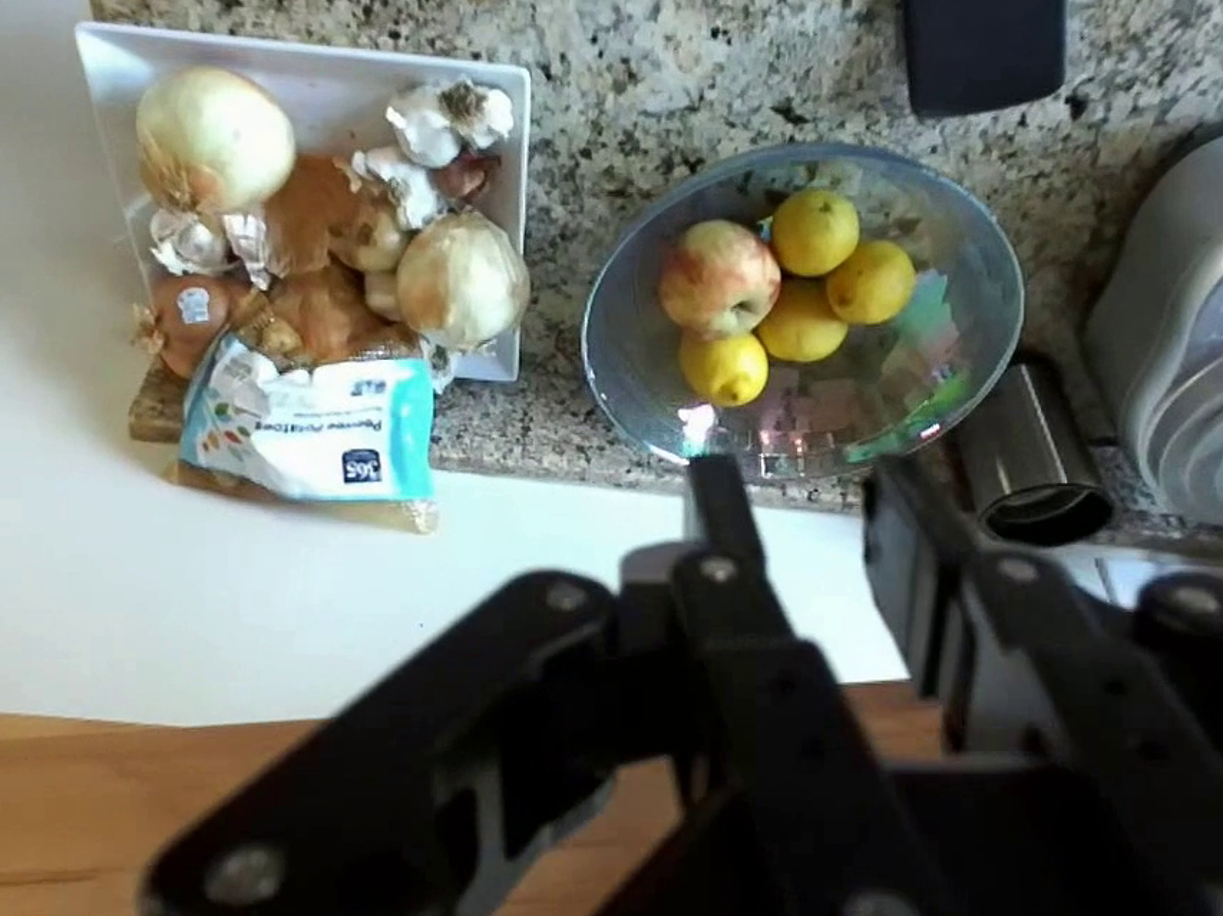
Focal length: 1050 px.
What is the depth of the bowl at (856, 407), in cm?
69.1
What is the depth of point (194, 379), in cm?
74.2
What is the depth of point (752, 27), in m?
0.661
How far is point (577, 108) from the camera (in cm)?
70.2
